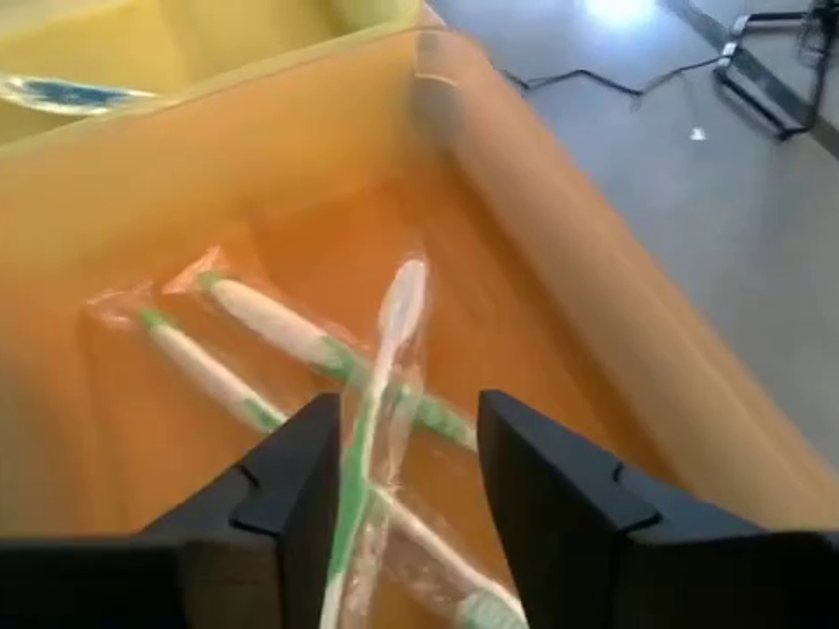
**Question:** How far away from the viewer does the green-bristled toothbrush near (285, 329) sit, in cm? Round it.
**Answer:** 21 cm

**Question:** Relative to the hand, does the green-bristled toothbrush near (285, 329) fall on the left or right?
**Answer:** left

